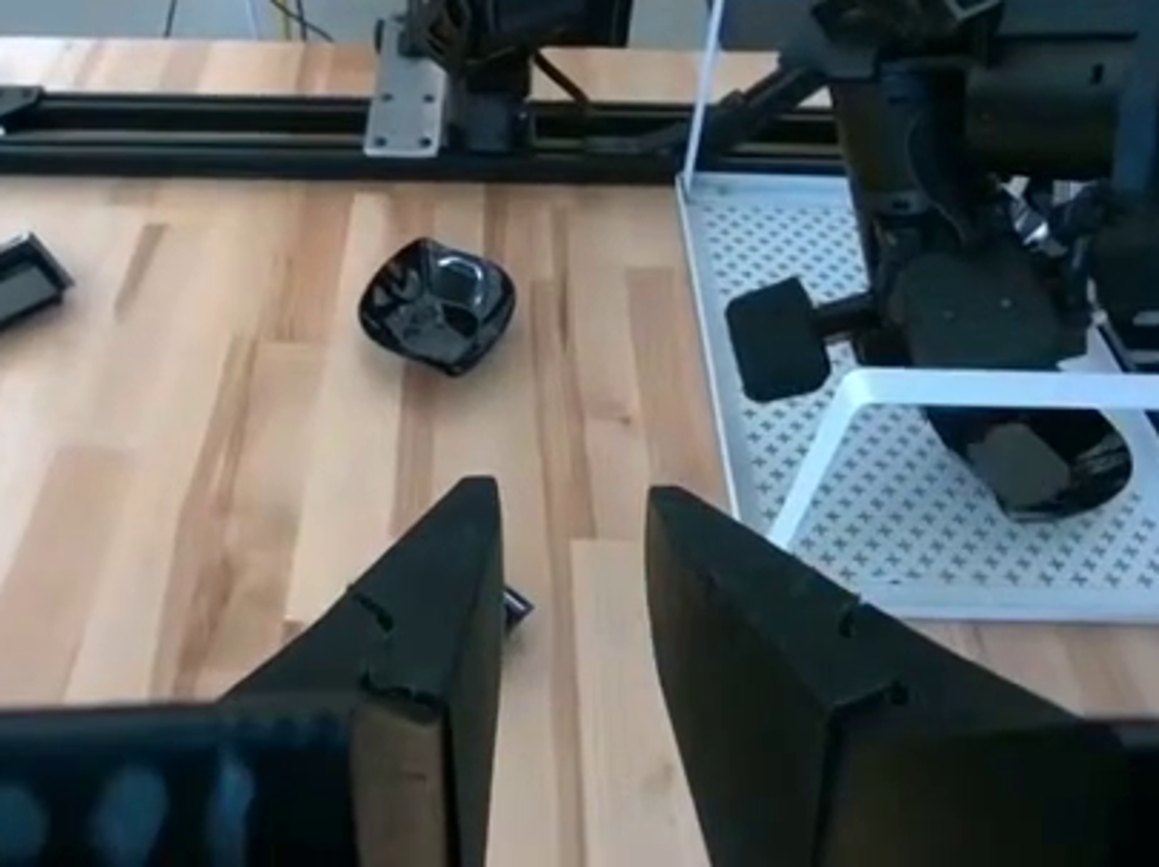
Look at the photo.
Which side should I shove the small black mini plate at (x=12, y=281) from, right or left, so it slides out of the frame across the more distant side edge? Left
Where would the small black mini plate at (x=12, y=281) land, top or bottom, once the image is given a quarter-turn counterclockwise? Bottom
